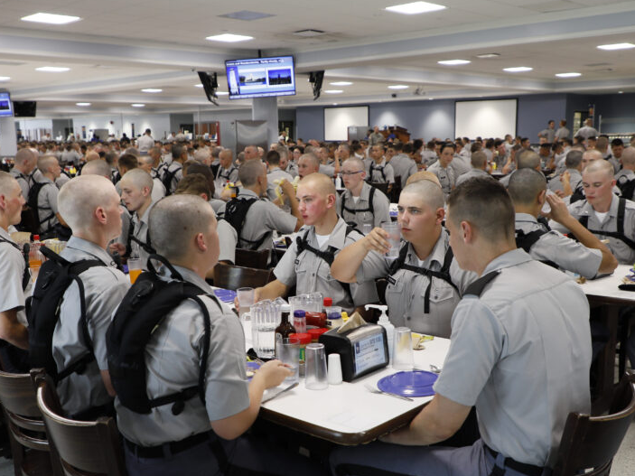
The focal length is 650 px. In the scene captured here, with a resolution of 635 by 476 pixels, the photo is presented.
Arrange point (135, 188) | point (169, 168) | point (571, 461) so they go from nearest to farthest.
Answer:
1. point (571, 461)
2. point (135, 188)
3. point (169, 168)

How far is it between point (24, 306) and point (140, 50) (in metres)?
8.63

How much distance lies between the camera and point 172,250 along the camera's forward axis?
6.38 feet

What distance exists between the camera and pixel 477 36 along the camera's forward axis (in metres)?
9.64

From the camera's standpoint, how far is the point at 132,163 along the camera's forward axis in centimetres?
701

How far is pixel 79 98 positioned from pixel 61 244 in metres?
18.7

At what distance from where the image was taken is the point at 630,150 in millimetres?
6984

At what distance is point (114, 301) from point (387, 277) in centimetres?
137

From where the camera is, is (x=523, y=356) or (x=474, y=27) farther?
(x=474, y=27)

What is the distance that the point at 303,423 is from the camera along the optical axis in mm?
1888

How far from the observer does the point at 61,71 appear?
584 inches

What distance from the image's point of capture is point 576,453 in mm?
1620

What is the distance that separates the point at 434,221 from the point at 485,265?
1047mm

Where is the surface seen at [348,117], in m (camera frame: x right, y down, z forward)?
(1.24, -4.86, 26.74)

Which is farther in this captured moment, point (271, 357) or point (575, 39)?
point (575, 39)

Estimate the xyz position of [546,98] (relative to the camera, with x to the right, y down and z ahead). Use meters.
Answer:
(7.45, -4.54, 21.47)

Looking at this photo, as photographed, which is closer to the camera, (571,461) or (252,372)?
(571,461)

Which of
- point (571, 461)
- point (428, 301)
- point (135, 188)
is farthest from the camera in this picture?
point (135, 188)

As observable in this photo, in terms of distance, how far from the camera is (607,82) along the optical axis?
1864 centimetres

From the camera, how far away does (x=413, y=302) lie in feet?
9.84

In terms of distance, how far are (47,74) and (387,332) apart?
50.0ft

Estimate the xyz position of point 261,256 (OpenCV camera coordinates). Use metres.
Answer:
(-0.38, 0.13, 4.44)

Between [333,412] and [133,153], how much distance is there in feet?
21.9
